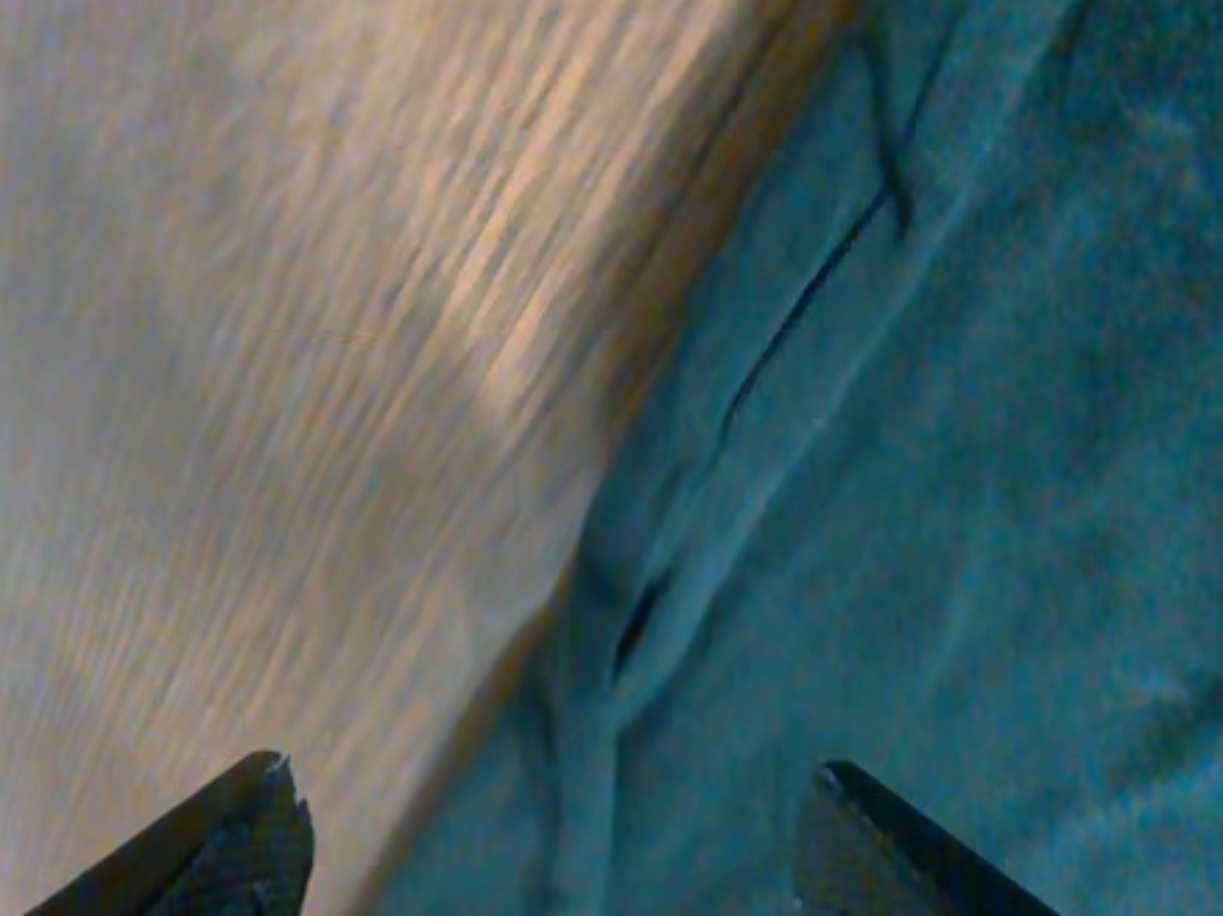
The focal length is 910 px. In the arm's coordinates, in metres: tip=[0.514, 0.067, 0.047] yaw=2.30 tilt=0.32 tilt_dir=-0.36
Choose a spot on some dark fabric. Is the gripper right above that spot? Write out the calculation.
Dark fabric: pixel (1014, 534)
Going straight down, the gripper lands at: (649, 522)
Error right in the picture ≈ 0.049 m
Error up in the picture ≈ 0.007 m
Picture right, in the arm's axes = (cos(yaw), sin(yaw)) = (cos(2.30), sin(2.30)) = (-0.666, 0.746)
Picture up, in the arm's axes = (-sin(yaw), cos(yaw)) = (-0.746, -0.666)
Move = error right × picture right + error up × picture up = 0.049 × (-0.666, 0.746) + 0.007 × (-0.746, -0.666) = (-0.038, 0.032) m
Target = tip + move = (0.514, 0.067) + (-0.038, 0.032) = (0.476, 0.099) m
Length of the move = √((-0.038)² + 0.032²) = 0.050 m
Lined up (within 0.02 m)? 0.050 ≥ 0.02, so no
